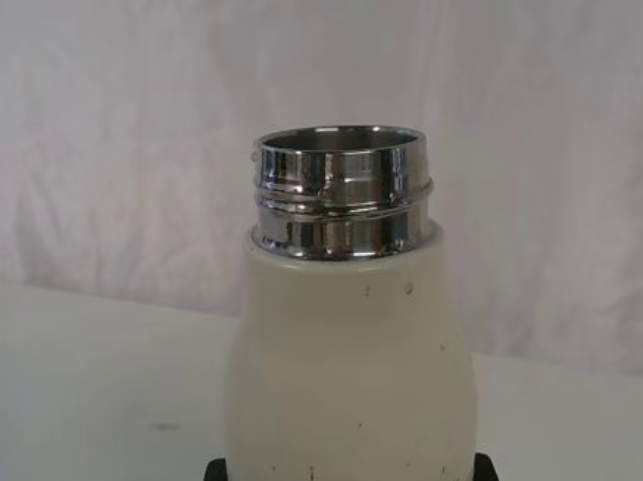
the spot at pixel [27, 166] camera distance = 25.0 in
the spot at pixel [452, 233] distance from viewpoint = 20.0 in
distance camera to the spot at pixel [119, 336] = 19.9 in
